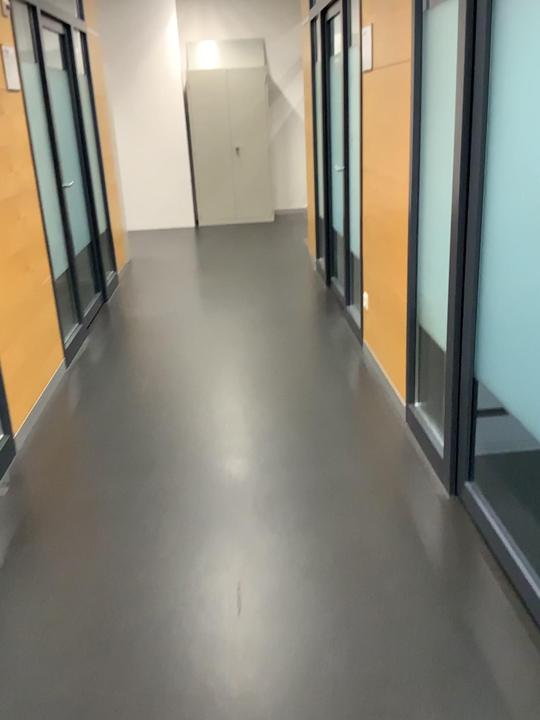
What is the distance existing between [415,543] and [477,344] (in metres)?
0.71

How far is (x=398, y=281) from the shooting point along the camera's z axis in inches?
132

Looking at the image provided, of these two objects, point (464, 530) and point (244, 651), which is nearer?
point (244, 651)

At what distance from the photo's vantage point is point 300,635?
6.60 ft

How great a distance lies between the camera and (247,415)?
344cm

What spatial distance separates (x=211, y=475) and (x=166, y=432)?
50cm

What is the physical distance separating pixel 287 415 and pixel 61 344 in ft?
4.77

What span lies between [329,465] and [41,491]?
3.89 ft

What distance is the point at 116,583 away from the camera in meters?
2.27

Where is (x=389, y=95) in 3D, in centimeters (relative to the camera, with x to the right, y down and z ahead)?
(56, -124, 321)

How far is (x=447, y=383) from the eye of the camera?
2.54 m

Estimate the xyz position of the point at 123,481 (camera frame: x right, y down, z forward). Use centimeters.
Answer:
(-60, 50, 288)

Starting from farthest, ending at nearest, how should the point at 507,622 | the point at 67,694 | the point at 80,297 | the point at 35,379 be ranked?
the point at 80,297 > the point at 35,379 > the point at 507,622 > the point at 67,694

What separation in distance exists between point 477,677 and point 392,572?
0.46m

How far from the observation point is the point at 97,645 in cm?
201

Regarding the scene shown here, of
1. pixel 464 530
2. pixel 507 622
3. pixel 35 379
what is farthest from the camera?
pixel 35 379

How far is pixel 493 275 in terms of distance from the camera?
215 centimetres

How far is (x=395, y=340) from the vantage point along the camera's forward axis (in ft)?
11.6

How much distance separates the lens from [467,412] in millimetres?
2443

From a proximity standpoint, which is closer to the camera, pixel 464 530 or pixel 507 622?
pixel 507 622

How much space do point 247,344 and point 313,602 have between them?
2487 millimetres

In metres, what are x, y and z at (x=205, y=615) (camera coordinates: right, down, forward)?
(-0.19, 0.76, 2.11)
